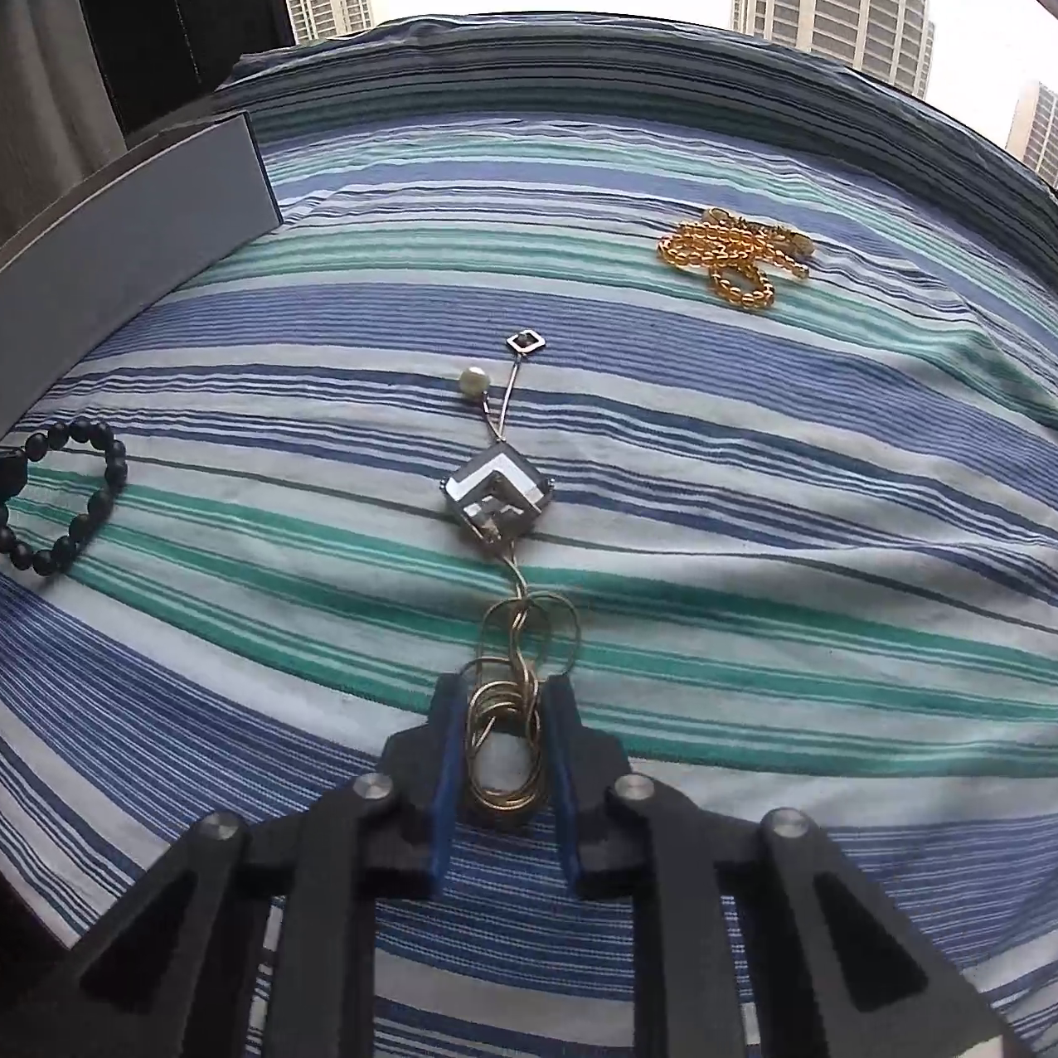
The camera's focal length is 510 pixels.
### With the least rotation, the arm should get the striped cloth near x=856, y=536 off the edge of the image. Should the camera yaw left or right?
left

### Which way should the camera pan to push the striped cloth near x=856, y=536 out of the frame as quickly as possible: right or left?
left

